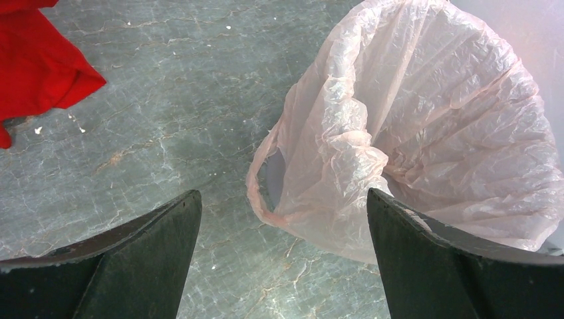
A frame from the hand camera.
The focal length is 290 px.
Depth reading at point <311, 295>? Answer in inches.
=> 17.0 inches
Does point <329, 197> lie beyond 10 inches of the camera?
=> No
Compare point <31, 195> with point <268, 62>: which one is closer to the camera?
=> Point <31, 195>
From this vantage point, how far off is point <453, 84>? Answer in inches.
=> 13.0 inches
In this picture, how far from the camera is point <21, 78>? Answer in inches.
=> 13.8 inches
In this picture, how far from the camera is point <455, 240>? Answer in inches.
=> 3.2 inches
